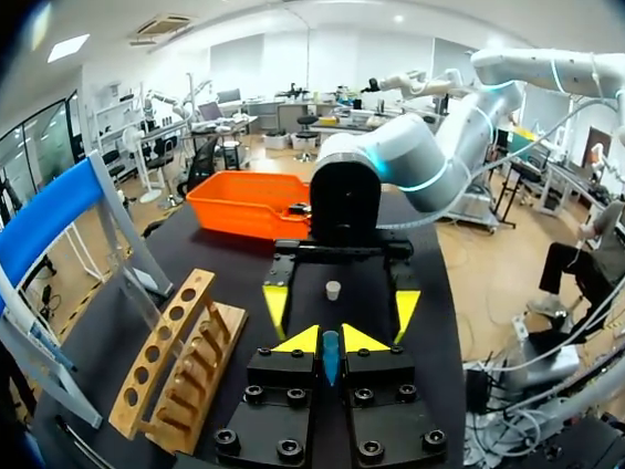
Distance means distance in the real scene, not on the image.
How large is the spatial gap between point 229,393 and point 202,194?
1.465ft

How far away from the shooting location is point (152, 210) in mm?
2200

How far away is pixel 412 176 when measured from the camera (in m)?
0.323

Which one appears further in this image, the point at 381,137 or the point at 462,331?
the point at 462,331

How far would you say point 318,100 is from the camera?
3694 mm

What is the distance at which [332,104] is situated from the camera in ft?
11.271

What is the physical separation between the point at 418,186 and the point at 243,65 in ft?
19.460

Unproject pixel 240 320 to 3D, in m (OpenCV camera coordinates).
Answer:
(-0.105, 0.122, 0.312)

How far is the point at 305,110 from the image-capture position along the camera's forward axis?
11.598 ft

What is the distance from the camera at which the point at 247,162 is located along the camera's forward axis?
3.075 meters

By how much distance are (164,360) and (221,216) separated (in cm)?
33.2

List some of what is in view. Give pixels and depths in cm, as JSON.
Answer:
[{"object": "stopper", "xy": [331, 290], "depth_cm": 34.4}, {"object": "blue test tube", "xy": [329, 358], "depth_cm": 8.8}]

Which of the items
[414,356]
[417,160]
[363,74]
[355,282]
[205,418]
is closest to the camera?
[205,418]

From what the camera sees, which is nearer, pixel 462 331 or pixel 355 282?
pixel 355 282

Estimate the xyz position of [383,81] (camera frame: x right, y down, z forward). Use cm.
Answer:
(48.8, -111.2, 137.8)

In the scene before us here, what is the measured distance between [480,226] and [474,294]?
37.86 inches

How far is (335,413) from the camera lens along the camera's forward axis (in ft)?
0.705

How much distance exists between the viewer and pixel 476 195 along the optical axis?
1.685m
